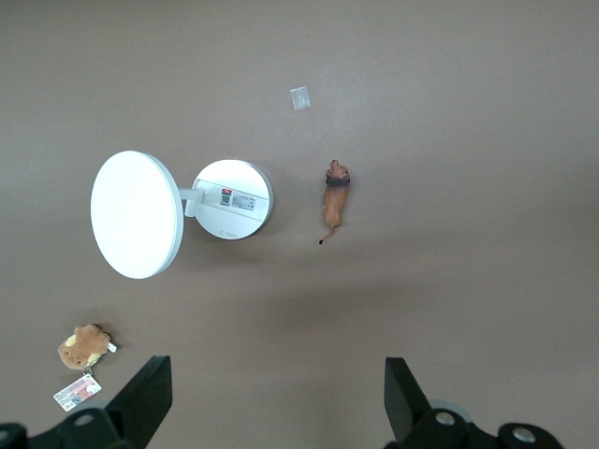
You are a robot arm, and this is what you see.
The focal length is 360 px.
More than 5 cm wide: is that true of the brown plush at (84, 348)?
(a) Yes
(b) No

a

